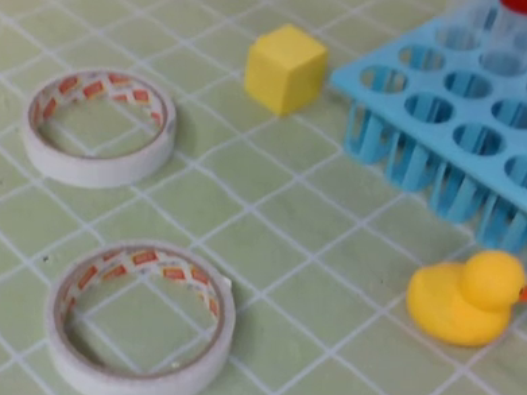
**Looking at the picture, what's the actual width of the yellow cube located at [285, 65] in centimeters?**
5.6 centimetres.

**camera to the yellow cube located at [285, 65] distance pls
Answer in centimeters.**
52.4 centimetres.

